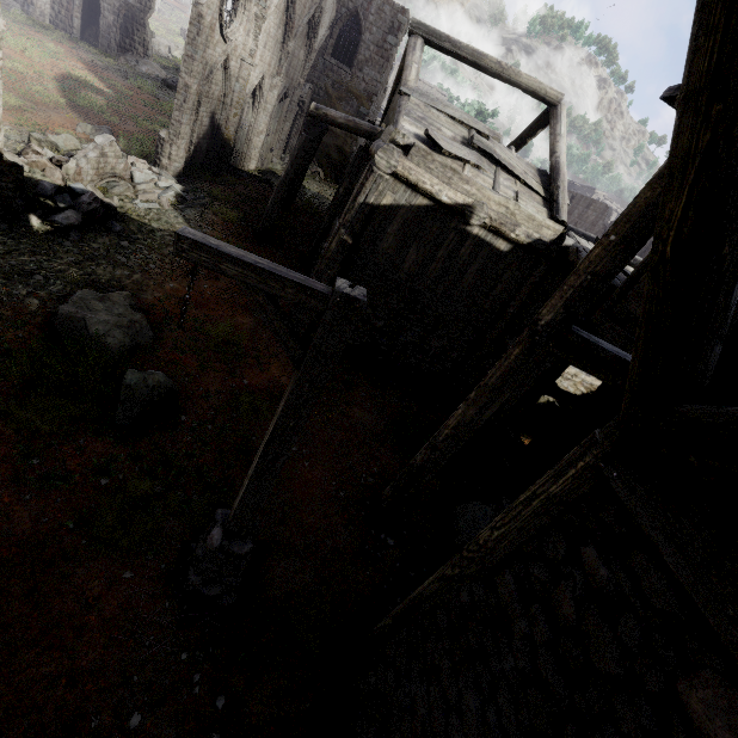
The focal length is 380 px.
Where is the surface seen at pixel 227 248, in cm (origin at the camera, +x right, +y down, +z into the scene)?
(-111, -95, 300)

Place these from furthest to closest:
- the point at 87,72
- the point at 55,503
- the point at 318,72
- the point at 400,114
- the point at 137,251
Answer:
the point at 318,72
the point at 87,72
the point at 137,251
the point at 400,114
the point at 55,503

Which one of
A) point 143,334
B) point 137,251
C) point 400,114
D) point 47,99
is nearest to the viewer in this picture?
point 143,334

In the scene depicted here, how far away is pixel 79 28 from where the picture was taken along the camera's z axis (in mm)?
27337

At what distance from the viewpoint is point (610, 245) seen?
4277 mm

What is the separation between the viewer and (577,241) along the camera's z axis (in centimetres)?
933

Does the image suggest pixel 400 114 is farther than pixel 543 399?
No

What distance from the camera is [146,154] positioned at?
620 inches

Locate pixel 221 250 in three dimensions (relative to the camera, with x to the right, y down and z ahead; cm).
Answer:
(-113, -92, 294)

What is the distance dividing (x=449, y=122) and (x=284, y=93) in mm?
16808

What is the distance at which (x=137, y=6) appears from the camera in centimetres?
2864

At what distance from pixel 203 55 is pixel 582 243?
46.5ft

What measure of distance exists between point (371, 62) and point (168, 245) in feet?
74.5

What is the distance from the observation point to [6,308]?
716 cm

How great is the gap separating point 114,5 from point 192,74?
73.8ft

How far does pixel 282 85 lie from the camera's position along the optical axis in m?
20.9

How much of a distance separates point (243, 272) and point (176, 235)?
0.52m

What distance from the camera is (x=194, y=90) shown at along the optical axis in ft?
45.3

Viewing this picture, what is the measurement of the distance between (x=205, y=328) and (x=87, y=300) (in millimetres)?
2323

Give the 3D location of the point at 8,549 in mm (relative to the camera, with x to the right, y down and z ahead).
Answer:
(-4378, 2194, 4729)

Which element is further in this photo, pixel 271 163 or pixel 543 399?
pixel 271 163

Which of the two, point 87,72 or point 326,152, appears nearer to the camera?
point 87,72

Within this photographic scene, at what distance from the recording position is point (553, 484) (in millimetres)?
3404
